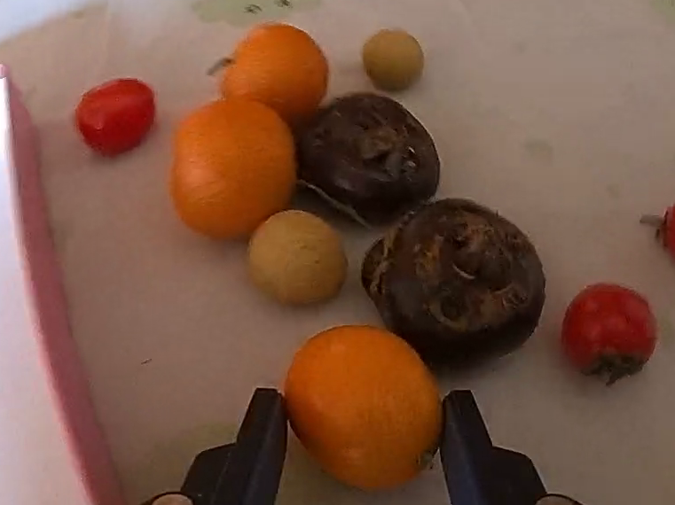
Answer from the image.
Question: Which fits the blank to make this false, closer to or farther from: 'the orange seen at x=362, y=400 is ___ the camera than the red tomato seen at x=115, y=112'?
1) closer to 2) farther from
Answer: 2) farther from

Question: After mirroring the image top-to-bottom, is the red tomato seen at x=115, y=112 on the left or right side?
1) right 2) left
Answer: 2) left

Question: To guide a person at the camera from the red tomato seen at x=115, y=112 to the orange seen at x=362, y=400, do I say go left or right?
1) left 2) right
Answer: 2) right

Question: If the two objects were actually the same size, which would look bigger in the image, the orange seen at x=362, y=400 or the red tomato seen at x=115, y=112?
1) the red tomato 2) the orange
Answer: 2) the orange

